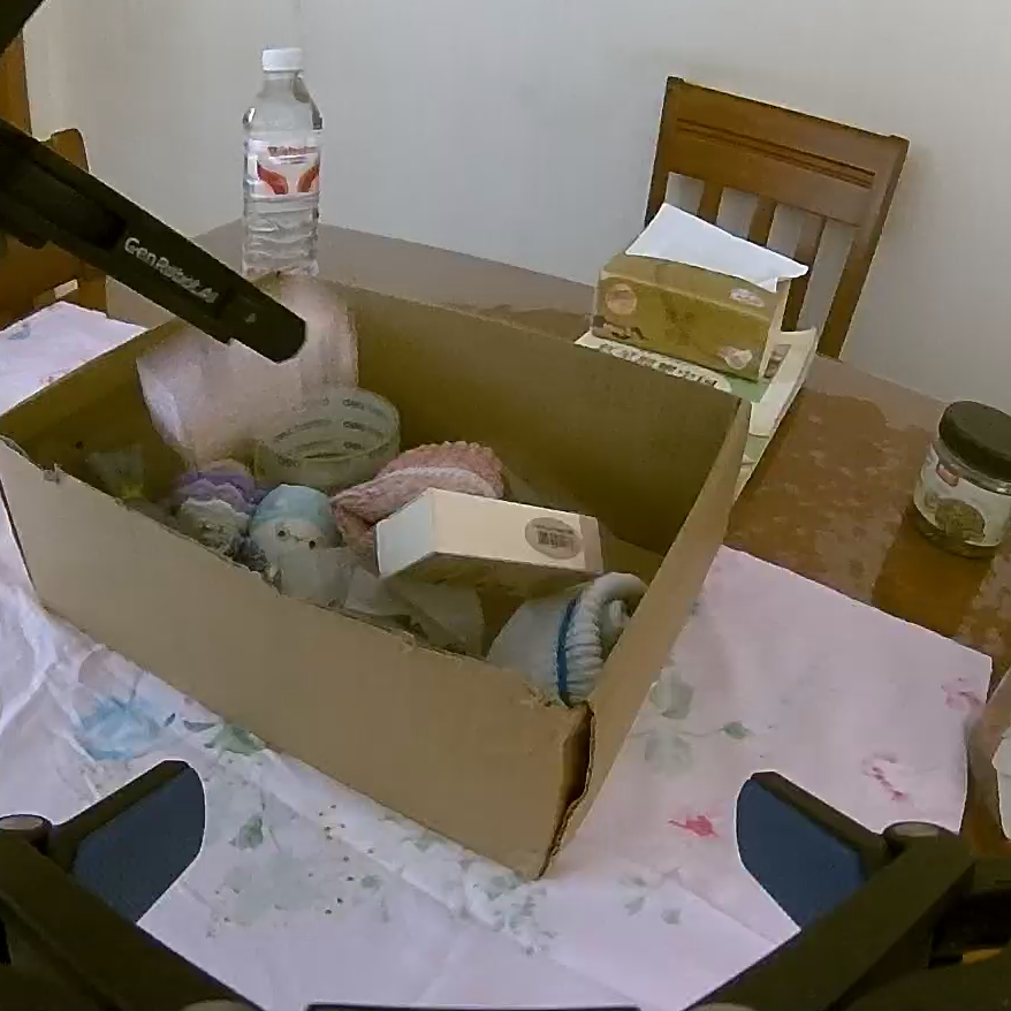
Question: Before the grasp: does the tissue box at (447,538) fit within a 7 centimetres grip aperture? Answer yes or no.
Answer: yes

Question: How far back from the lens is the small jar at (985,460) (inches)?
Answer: 17.5 inches

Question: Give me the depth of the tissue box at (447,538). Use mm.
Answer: 297 millimetres

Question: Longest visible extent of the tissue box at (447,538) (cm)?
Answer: 8.8 centimetres

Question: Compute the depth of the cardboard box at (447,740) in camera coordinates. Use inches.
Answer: 10.9 inches

